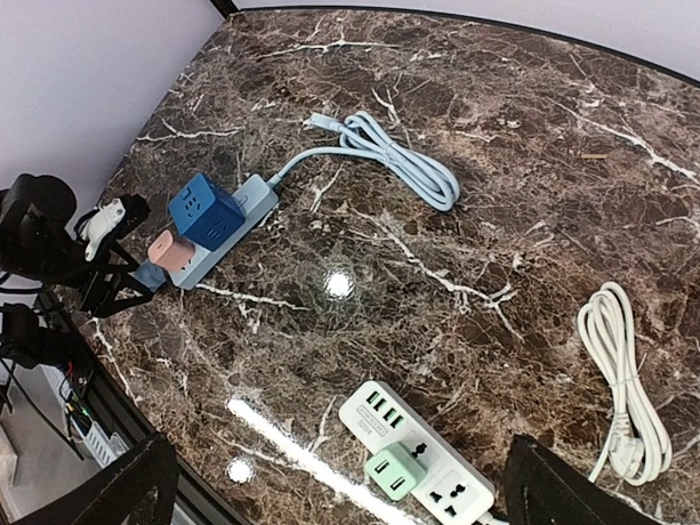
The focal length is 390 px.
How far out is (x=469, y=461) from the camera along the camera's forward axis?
0.311 metres

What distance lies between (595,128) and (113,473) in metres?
0.486

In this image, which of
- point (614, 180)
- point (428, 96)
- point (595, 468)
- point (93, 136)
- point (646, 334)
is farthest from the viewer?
point (93, 136)

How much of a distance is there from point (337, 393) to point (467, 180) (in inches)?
10.17

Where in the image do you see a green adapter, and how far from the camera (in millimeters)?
(392, 468), 264 millimeters

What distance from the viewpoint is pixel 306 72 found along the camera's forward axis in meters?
0.548

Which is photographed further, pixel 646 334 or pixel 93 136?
pixel 93 136

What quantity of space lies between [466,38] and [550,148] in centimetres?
21.5

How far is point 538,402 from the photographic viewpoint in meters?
0.307

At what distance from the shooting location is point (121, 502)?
6.3 centimetres

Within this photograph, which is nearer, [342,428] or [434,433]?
[434,433]

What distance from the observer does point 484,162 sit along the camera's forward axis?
0.400 metres

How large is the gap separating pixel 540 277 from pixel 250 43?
0.632m

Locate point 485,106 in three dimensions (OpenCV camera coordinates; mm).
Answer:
(162, -185, 422)

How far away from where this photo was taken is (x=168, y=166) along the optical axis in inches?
23.40

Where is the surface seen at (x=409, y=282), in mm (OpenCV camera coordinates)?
(59, 20, 387)

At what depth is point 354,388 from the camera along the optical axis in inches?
14.59

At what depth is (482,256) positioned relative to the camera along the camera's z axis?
37.0cm
